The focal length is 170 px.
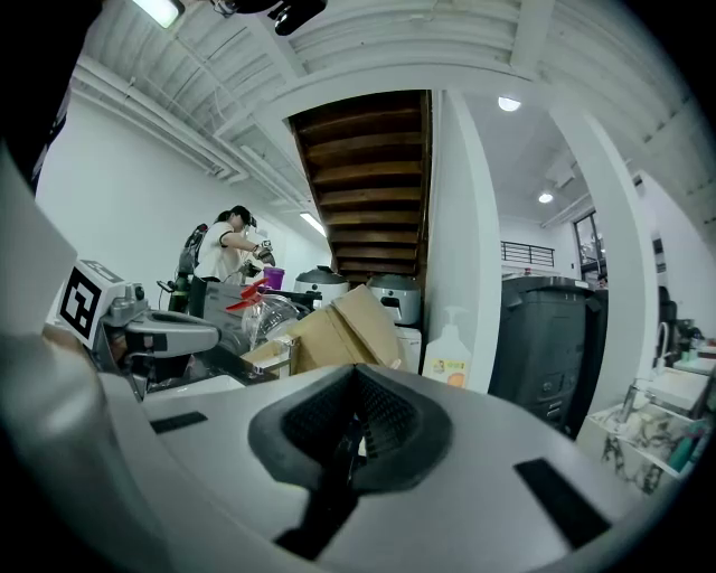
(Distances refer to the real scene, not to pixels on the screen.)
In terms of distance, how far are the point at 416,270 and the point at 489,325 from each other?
1872 millimetres

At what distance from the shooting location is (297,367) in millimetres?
471

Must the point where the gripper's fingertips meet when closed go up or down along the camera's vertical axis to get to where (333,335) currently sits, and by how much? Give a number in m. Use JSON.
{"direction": "down", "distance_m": 0.085}

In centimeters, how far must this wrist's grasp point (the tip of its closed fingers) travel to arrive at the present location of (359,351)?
33.8

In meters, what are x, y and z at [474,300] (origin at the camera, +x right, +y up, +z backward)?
(0.461, -0.071, -0.593)

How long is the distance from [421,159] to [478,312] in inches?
61.36

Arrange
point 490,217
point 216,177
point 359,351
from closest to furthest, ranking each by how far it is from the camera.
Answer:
point 359,351 → point 490,217 → point 216,177

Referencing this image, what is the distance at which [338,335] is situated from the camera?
16.63 inches

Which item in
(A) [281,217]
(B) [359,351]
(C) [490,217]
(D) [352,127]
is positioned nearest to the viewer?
(B) [359,351]

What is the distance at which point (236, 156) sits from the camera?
147.5 centimetres

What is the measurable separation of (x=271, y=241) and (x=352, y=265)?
64.34 inches

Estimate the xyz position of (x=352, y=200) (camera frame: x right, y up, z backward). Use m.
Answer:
(-0.071, 0.931, -1.805)

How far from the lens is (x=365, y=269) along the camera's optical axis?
263.2cm

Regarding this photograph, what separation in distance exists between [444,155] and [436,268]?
1023 mm

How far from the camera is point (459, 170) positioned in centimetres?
78.0

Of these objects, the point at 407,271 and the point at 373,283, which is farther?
the point at 407,271

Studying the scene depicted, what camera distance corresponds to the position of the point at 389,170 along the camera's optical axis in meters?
1.466

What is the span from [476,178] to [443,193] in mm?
763

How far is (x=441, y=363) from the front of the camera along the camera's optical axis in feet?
0.999

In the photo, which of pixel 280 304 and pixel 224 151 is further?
pixel 224 151

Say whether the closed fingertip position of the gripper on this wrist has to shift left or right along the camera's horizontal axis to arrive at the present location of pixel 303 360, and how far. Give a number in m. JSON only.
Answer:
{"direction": "left", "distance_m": 0.162}

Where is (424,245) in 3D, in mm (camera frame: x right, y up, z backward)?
(947, 537, -2320)

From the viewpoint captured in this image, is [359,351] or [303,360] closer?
[359,351]

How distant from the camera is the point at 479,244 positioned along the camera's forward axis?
0.578 m

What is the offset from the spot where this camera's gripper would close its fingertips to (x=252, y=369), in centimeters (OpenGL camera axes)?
(-24.8, -15.5, -22.9)

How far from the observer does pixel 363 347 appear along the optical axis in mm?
433

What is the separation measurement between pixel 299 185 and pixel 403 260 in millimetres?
1921
